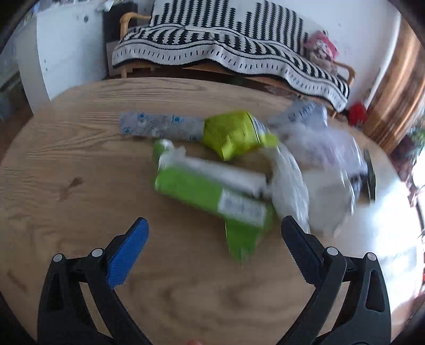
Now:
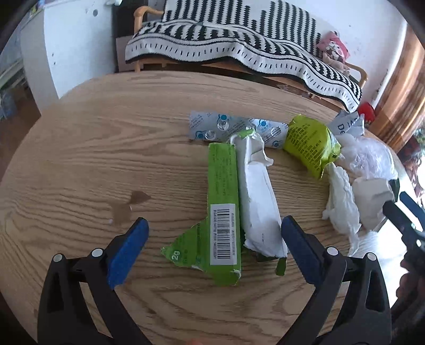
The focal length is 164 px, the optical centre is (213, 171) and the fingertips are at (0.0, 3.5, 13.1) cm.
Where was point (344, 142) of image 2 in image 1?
[293, 132]
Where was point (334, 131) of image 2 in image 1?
[283, 121]
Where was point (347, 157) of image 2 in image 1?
[297, 147]
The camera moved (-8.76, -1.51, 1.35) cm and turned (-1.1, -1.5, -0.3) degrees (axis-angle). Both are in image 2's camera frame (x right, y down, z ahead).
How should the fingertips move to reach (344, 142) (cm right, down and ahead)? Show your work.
In image 1: (293, 132)
Lens distortion: too large to triangulate
Depth by eye ≈ 19.4 cm
Right of the camera ≈ 20.8 cm
Down from the camera ≈ -4.6 cm
Offset = (right, down, depth) − fingertips = (20.8, -4.6, 19.4) − (0.0, 3.5, 13.1) = (20.8, -8.1, 6.3) cm
Between the fingers? no
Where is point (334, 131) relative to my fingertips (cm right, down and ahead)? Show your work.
In image 1: (283, 121)
Lens distortion: too large to triangulate
Depth by eye ≈ 21.8 cm
Right of the camera ≈ 20.9 cm
Down from the camera ≈ -6.9 cm
Offset = (right, down, depth) − fingertips = (20.9, -6.9, 21.8) − (0.0, 3.5, 13.1) = (20.9, -10.4, 8.7) cm
Between the fingers? no
